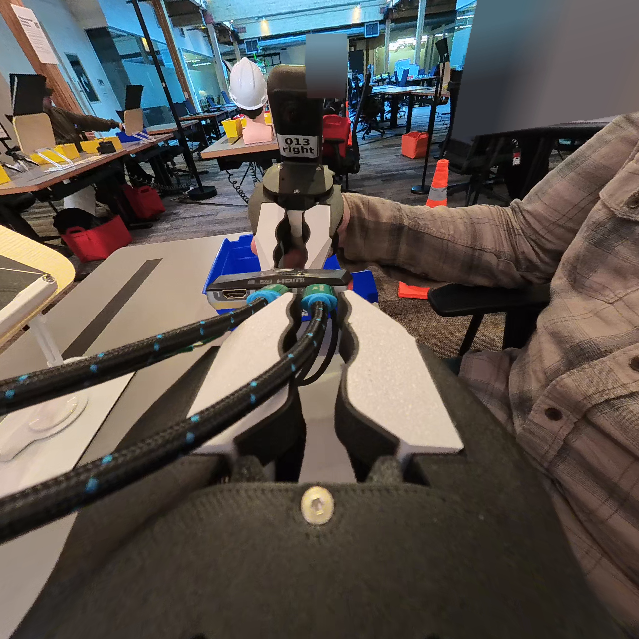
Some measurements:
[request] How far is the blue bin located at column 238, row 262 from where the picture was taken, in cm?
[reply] 62.4 centimeters
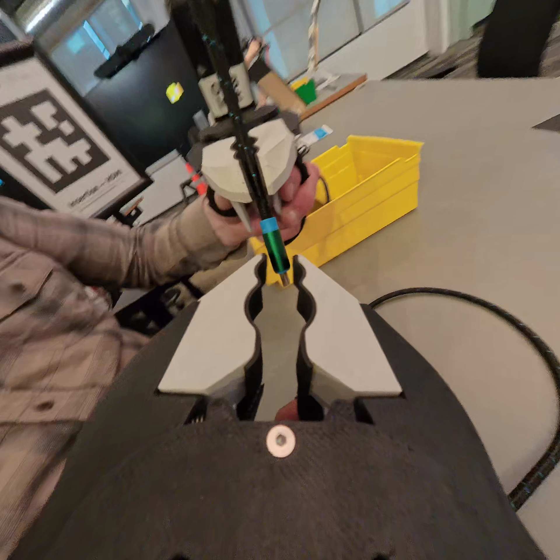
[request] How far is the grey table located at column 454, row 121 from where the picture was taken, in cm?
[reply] 55.6 centimeters
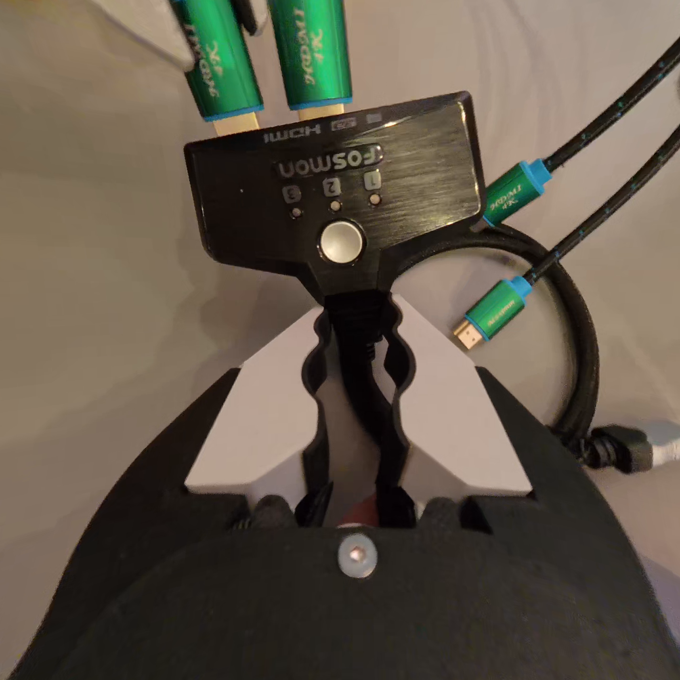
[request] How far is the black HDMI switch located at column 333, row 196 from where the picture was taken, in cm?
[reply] 10.7 centimeters
